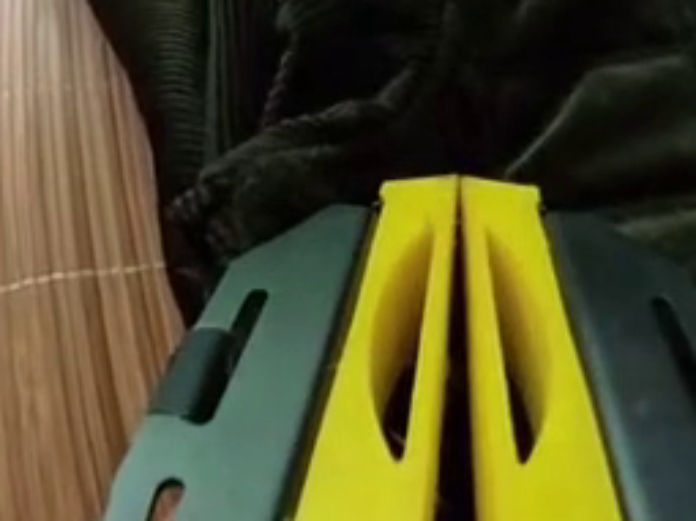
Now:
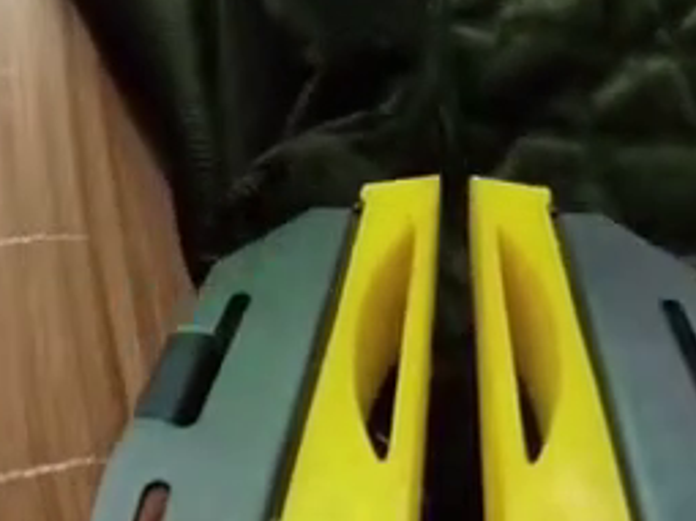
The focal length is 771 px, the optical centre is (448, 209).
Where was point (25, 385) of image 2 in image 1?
[13, 456]
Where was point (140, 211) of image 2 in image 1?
[144, 224]
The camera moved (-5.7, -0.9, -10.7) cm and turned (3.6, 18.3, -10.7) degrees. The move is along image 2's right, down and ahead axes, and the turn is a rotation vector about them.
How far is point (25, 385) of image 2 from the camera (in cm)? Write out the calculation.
In image 1: (13, 456)
Lens distortion: too large to triangulate
Depth ~ 26.9 cm
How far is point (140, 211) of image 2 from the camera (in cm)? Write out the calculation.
In image 1: (144, 224)
Lens distortion: too large to triangulate
Depth ~ 33.7 cm
